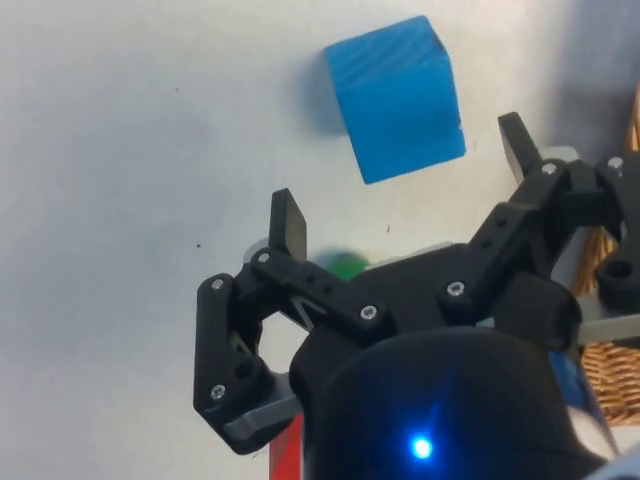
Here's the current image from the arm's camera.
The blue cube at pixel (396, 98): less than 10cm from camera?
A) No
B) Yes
A

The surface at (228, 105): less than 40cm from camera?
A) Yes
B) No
A

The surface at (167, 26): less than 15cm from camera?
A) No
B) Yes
A

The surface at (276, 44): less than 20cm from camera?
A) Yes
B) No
B

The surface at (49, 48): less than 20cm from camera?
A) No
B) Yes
A

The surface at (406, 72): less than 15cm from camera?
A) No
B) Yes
A

